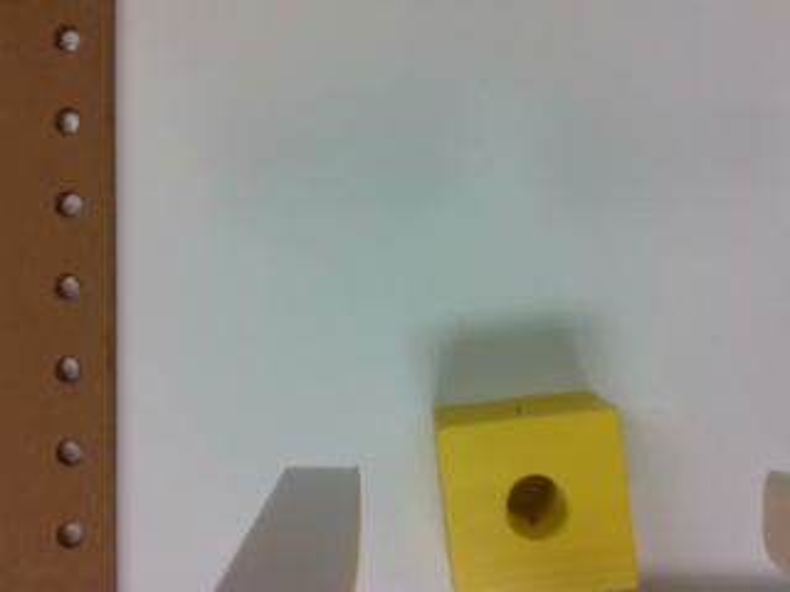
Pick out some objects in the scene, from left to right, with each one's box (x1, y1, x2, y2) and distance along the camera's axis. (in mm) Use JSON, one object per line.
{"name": "brown perforated strip", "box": [0, 0, 116, 592], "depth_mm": 235}
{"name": "yellow block", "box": [434, 392, 639, 592], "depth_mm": 227}

